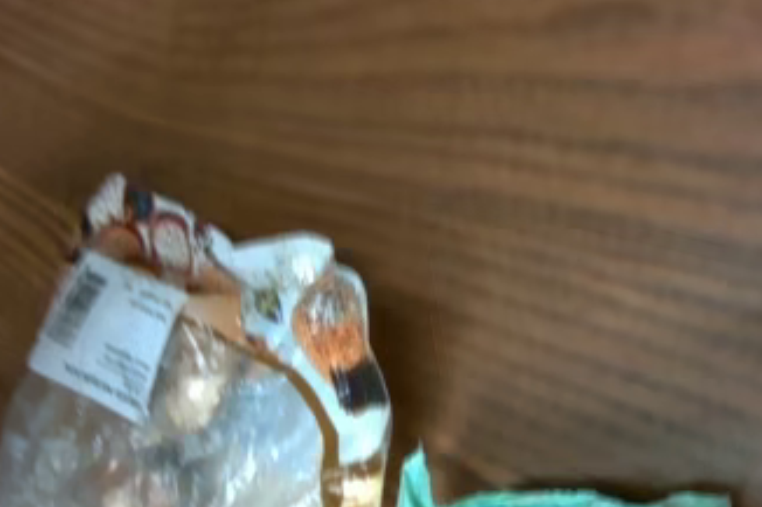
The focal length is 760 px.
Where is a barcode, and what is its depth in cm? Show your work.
Location: (78, 304)
Edge pixels: (56, 343), (95, 271)
Size in pixels = sqrt((95 - 56)^2 + (343 - 271)^2) = 82 px
Physical size ≈ 2.5 cm
Depth = focal length * physical size / size in pixels = 760 * 2.5 / 82 = 23.2 cm
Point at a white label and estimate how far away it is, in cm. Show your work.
Location: (97, 351)
Edge pixels: (84, 394), (137, 272)
Size in pixels = sqrt((137 - 84)^2 + (394 - 272)^2) = 133 px
Physical size ≈ 3.9 cm
Depth = focal length * physical size / size in pixels = 760 * 3.9 / 133 = 22.3 cm
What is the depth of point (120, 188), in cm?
24.3
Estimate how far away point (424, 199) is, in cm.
20.9
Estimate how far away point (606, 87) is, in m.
0.187
